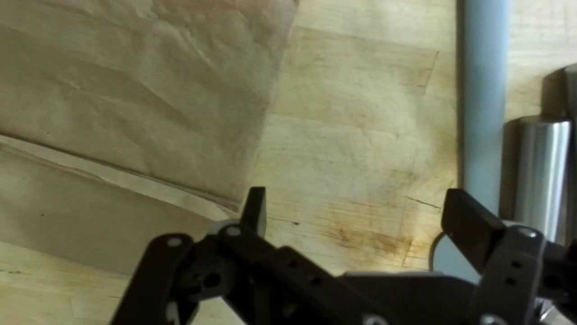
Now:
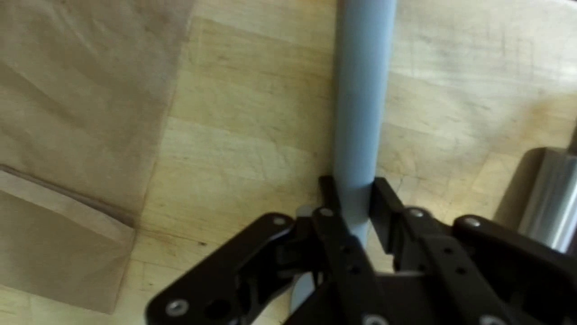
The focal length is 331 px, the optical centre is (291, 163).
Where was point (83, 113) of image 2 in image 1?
[199, 117]
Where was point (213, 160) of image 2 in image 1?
[308, 148]
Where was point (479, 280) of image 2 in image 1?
on the gripper
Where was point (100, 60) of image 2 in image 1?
[215, 71]
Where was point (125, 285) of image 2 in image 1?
hidden
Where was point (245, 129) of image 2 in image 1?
[336, 119]
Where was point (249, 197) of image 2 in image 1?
[338, 178]
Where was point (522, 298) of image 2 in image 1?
on the gripper
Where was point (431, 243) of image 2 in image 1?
on the gripper
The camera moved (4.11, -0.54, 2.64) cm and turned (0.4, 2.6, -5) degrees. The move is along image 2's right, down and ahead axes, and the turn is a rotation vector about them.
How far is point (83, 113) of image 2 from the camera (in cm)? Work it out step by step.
In image 1: (199, 117)
Lens distortion: small
With the camera's turn undone = (199, 117) rotated by (-0.4, -2.6, 5) degrees = (187, 110)
Shift in x = 187 - 83 = 104 px
Pixels from centre = 187 - 291 = -104 px
Depth = (focal length · move right - pixels from centre · move ahead) / shift = (331 · 4.11 - (-104) · 2.64) / 104 = (1360.41 - (-274.56)) / 104 = 1634.97 / 104 = 15.7 cm
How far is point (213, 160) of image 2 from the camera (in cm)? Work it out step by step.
In image 1: (308, 148)
Lens distortion: small
With the camera's turn undone = (308, 148) rotated by (-0.4, -2.6, 5) degrees = (294, 151)
Shift in x = 294 - 213 = 81 px
Pixels from centre = 294 - 291 = 3 px
Depth = (focal length · move right - pixels from centre · move ahead) / shift = (331 · 4.11 - 3 · 2.64) / 81 = (1360.41 - 7.92) / 81 = 1352.49 / 81 = 16.7 cm
